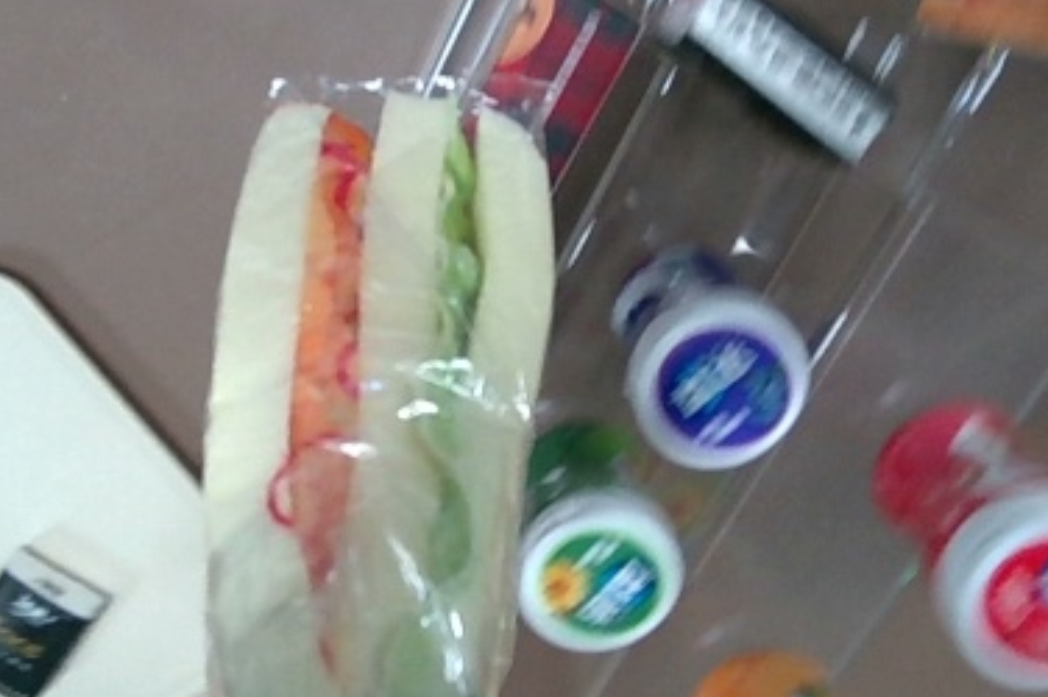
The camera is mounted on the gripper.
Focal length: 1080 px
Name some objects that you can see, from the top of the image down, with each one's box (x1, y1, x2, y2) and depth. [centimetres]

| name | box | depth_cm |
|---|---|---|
| white bottle blue lid | [624, 287, 811, 471] | 34.1 |
| white bottle green label | [541, 533, 663, 638] | 36.6 |

